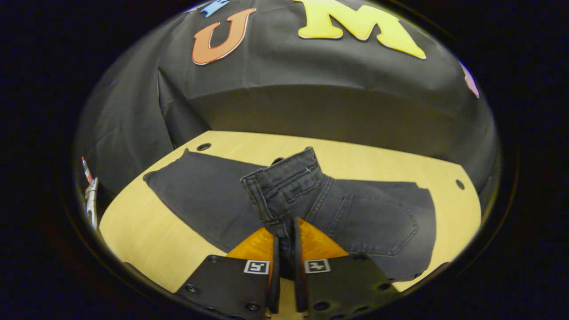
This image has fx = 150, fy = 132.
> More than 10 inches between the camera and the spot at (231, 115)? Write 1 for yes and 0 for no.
1
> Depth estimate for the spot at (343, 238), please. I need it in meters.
around 0.142 meters
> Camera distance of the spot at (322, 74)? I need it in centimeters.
around 26.4 centimeters
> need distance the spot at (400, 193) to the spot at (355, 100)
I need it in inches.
around 10.2 inches
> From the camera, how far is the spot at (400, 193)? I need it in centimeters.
around 19.5 centimeters
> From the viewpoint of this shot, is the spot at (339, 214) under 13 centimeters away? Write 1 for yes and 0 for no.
0
